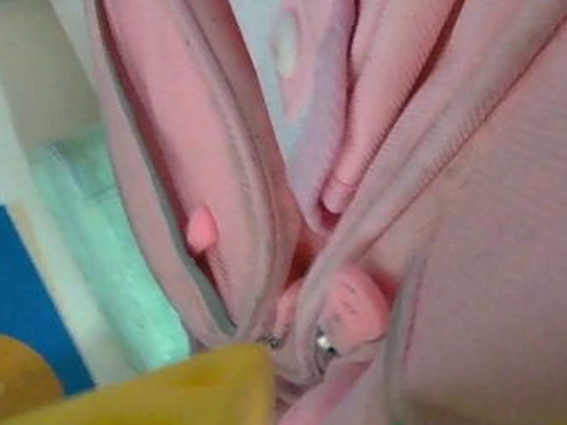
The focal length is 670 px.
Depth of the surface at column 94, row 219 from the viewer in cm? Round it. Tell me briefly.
I'd say 56 cm.
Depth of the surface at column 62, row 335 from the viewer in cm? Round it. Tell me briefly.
I'd say 79 cm.
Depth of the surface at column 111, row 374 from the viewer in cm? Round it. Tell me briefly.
I'd say 80 cm.
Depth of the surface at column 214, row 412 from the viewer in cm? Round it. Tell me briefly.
I'd say 8 cm.
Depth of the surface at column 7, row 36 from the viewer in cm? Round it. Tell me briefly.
I'd say 79 cm.
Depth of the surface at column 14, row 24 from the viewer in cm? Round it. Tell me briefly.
I'd say 79 cm.
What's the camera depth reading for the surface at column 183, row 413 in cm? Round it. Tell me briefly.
It's about 8 cm away.
